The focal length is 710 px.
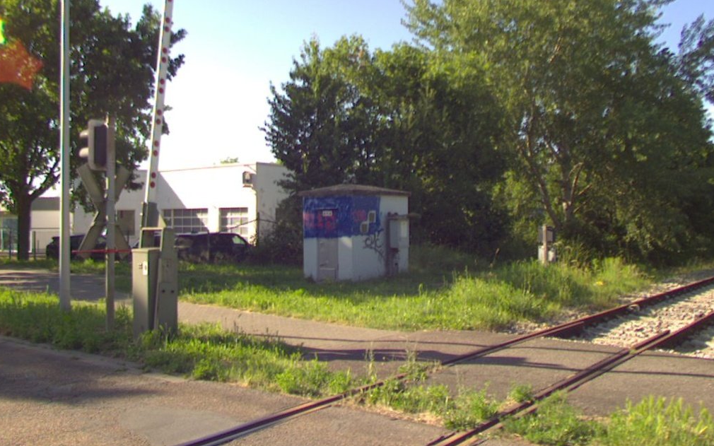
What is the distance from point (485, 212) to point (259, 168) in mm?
24797

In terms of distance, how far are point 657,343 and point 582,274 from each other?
7.28 meters

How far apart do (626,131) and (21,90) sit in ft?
83.5

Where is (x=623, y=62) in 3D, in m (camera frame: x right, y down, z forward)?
(14.78, -8.73, 40.75)

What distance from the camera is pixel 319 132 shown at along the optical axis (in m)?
27.6

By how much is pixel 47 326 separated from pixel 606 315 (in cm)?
1027

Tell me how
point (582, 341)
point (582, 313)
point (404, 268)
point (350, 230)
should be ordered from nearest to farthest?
point (582, 341), point (582, 313), point (350, 230), point (404, 268)

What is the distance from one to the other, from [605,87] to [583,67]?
6621 mm

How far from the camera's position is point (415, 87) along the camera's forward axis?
2856 cm

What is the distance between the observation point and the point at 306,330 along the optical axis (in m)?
10.7

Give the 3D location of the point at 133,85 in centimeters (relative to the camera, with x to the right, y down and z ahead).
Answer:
(-904, -544, 2795)

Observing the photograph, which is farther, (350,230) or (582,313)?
(350,230)

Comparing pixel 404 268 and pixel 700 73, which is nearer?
pixel 404 268

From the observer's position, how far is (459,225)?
2816 cm

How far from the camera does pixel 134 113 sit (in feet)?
93.1

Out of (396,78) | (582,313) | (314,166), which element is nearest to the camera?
(582,313)

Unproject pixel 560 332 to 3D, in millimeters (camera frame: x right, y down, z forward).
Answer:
(3247, 1702, 11626)

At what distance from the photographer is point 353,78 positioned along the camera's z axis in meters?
28.2

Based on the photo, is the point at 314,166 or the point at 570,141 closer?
the point at 314,166

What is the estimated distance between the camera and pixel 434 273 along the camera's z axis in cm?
2049

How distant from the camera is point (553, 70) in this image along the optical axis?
36.0 metres

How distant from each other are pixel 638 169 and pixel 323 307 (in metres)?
25.8

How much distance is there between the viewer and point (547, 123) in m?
35.7
